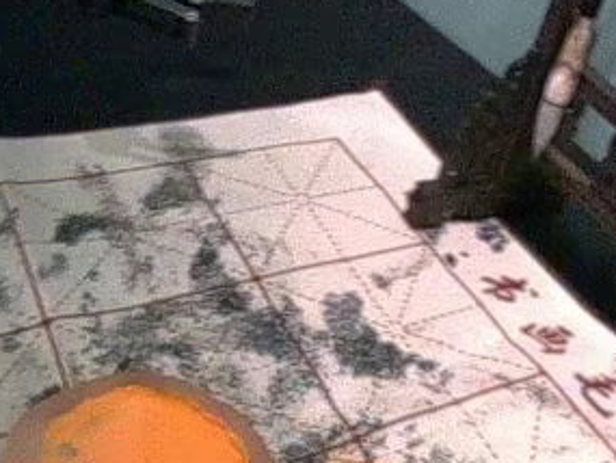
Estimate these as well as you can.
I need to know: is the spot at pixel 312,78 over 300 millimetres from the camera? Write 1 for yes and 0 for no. 1
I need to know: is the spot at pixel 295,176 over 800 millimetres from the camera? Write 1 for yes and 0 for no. 0
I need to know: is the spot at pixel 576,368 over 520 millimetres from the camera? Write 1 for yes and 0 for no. 0
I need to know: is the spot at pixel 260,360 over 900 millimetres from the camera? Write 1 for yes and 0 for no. 0
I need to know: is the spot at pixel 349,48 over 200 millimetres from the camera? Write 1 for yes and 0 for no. 1
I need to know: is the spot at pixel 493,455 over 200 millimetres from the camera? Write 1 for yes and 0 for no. 1
